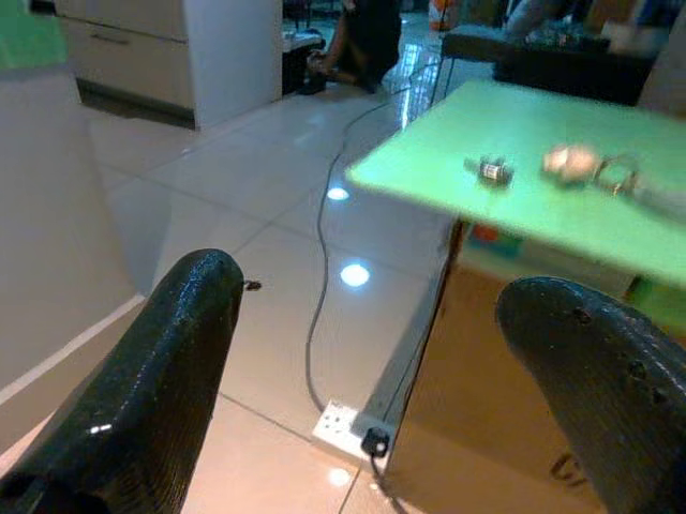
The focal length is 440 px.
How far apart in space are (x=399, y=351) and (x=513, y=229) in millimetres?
672

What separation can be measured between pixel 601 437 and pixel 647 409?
0.044 feet

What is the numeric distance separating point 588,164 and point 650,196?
5.0 centimetres

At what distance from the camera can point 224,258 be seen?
9.7 cm

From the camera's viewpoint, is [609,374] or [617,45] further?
[617,45]

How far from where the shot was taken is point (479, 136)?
44.3 cm

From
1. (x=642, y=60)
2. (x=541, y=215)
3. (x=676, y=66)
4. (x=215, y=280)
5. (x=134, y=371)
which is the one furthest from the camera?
(x=642, y=60)

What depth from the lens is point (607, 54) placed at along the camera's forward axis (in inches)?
36.22

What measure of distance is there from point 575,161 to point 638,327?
31.3 cm

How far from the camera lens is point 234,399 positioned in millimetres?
804

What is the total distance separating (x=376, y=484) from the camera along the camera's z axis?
706 millimetres

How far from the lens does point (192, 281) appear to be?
0.08m

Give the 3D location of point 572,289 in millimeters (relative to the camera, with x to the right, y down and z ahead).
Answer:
(45, 6, 84)

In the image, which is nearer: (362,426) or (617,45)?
(362,426)

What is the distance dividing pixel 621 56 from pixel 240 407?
1052 mm

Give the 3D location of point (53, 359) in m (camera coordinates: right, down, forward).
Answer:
(-0.506, 0.178, 0.752)

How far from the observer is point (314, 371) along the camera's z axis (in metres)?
0.87

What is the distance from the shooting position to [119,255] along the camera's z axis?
2.679 feet

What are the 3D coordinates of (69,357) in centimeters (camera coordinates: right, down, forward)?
(-48.8, 17.8, 76.7)

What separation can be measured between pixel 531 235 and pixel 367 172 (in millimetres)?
126

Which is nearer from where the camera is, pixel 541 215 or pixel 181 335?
pixel 181 335

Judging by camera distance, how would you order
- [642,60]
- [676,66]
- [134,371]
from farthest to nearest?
[642,60] > [676,66] > [134,371]

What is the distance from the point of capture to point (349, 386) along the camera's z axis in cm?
85.2
